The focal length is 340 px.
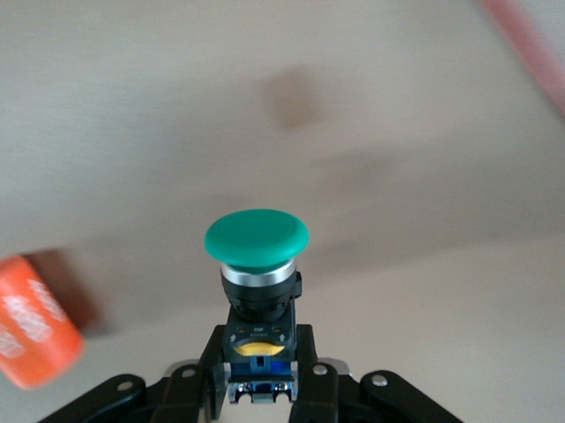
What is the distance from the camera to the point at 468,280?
0.219 metres

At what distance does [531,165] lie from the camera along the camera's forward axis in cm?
18.4

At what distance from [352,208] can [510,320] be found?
0.138 metres

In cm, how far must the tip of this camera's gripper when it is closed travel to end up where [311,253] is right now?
7.3

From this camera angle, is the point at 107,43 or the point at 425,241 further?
the point at 425,241

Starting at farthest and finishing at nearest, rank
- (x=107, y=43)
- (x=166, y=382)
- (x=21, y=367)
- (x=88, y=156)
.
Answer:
(x=21, y=367)
(x=88, y=156)
(x=107, y=43)
(x=166, y=382)

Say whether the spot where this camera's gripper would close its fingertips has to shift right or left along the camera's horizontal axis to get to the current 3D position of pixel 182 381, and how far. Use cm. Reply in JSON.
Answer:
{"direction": "left", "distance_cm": 2.4}

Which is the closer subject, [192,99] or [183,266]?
[192,99]

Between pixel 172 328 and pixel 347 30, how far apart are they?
0.231 metres

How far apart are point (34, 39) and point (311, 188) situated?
0.166m

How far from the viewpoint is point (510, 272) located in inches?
8.44

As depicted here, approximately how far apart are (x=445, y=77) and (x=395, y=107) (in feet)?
0.088

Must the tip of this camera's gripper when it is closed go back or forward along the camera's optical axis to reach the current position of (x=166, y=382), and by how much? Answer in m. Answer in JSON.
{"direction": "back", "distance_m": 0.044}

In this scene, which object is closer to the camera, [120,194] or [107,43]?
[107,43]

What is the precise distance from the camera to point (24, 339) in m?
0.228

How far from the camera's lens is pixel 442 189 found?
19.4 centimetres

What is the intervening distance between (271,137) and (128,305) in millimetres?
168

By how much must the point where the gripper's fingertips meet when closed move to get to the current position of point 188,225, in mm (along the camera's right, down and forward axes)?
(-51, -56, 54)

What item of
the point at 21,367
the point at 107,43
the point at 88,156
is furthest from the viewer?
the point at 21,367

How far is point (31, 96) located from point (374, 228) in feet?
0.694

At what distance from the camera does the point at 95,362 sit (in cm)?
28.5

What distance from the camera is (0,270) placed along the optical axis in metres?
0.219

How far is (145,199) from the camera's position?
0.213 metres

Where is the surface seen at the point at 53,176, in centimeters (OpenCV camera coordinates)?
(-14.4, -2.4, 21.1)

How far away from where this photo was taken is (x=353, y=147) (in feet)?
0.617

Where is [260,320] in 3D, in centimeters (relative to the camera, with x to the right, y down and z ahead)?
(-0.9, 4.0, 12.9)

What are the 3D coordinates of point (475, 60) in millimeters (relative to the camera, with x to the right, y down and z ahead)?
(92, -75, 165)
